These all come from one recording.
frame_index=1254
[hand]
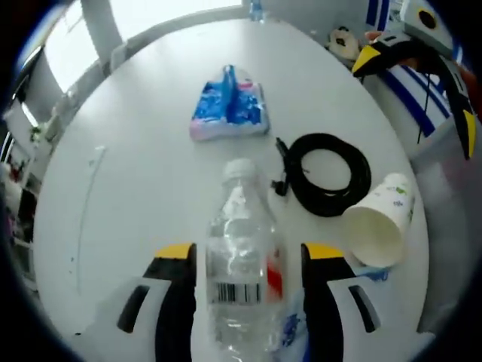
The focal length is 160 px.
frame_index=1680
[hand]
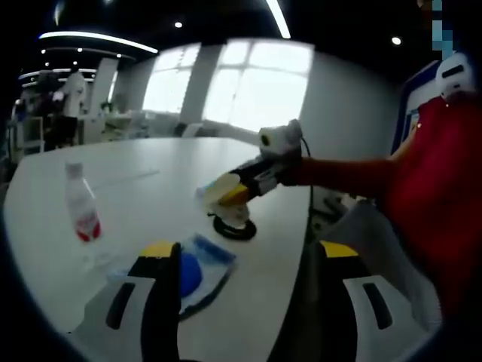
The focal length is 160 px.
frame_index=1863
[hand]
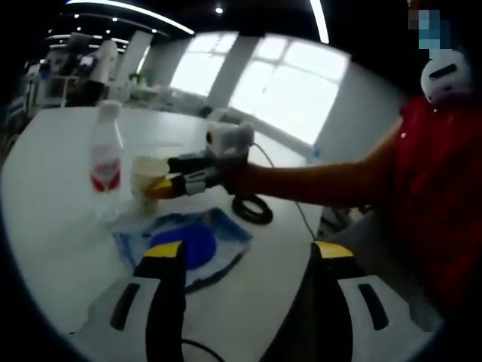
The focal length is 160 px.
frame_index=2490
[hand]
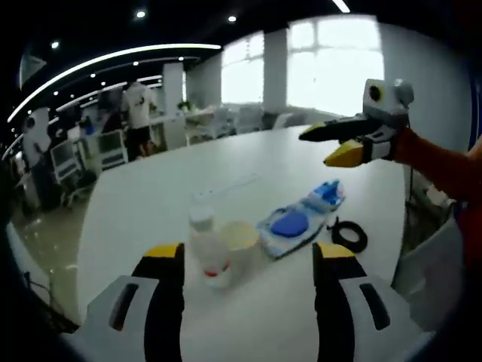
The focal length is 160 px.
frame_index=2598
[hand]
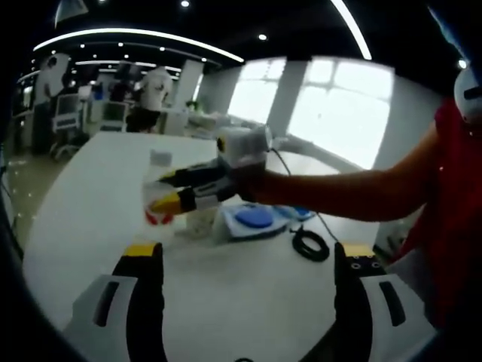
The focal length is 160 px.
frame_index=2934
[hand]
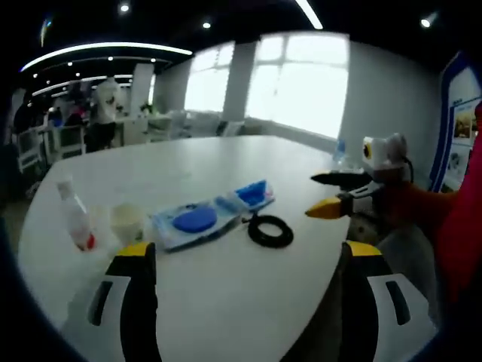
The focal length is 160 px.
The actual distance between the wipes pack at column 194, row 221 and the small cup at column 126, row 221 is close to 16 centimeters.
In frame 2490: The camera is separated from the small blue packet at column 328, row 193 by 47 centimeters.
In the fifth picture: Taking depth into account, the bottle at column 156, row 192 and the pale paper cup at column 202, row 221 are 11 centimeters apart.
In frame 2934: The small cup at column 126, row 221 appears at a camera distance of 21 centimeters.
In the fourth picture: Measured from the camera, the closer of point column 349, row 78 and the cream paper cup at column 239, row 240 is the cream paper cup at column 239, row 240.
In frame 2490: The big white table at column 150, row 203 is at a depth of 46 centimeters.
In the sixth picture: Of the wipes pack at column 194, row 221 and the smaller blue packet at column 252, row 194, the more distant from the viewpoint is the smaller blue packet.
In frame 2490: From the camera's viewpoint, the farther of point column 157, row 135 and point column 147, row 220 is point column 157, row 135.
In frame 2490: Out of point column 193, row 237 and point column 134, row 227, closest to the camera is point column 193, row 237.
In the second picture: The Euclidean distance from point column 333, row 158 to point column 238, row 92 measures 191 centimeters.
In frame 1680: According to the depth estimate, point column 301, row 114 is 220 centimeters from the camera.
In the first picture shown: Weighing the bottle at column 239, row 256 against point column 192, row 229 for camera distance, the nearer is the bottle at column 239, row 256.
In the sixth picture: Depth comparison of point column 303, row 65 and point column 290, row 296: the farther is point column 303, row 65.
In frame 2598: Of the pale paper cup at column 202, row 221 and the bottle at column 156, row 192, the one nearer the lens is the bottle.
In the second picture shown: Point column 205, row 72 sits 262 centimeters from the camera.
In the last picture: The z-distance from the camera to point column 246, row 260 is 28 centimeters.
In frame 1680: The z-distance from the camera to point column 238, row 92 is 252 centimeters.
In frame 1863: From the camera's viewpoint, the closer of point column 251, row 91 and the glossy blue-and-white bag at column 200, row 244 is the glossy blue-and-white bag at column 200, row 244.
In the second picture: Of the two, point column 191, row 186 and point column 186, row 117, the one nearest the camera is point column 191, row 186.
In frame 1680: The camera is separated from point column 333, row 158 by 214 centimeters.
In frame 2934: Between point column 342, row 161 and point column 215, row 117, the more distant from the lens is point column 215, row 117.
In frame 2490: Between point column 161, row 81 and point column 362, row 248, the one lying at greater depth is point column 161, row 81.
